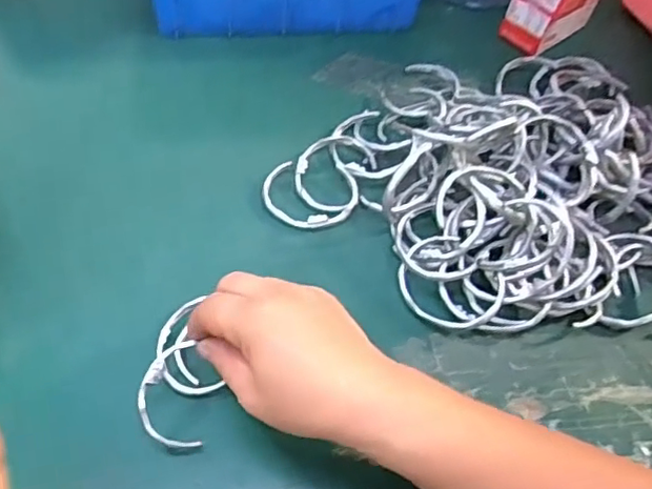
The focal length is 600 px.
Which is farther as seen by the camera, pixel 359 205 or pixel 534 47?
pixel 534 47

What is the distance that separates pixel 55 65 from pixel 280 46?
0.626 feet

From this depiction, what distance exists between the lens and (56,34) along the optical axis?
52.0 cm

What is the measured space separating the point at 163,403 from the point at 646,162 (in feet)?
1.25

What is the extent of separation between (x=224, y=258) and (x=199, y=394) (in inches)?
4.06

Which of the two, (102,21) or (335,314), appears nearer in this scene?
(335,314)

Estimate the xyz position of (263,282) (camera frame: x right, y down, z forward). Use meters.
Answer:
(-0.035, 0.021, 0.327)

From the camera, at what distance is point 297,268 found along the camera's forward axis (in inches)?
16.45

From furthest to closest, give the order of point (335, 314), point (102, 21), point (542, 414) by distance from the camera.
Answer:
point (102, 21)
point (542, 414)
point (335, 314)

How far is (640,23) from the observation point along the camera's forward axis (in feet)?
1.89

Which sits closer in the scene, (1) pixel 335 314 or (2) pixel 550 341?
(1) pixel 335 314

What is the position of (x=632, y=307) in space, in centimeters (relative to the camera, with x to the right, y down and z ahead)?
(19.0, 4.3, 43.2)

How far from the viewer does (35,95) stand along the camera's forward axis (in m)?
0.46

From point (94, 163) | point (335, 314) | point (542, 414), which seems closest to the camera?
point (335, 314)

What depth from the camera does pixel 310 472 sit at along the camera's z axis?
13.58 inches

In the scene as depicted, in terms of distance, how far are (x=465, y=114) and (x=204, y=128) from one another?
0.19m

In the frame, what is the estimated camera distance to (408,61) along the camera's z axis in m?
0.54

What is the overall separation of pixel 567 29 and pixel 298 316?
0.39 meters

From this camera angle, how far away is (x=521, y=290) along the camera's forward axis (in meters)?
0.40

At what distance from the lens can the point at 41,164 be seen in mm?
432

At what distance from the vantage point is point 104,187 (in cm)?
43.6

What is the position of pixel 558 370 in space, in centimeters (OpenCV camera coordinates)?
(13.8, 7.9, 40.1)

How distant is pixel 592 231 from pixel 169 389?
284 millimetres
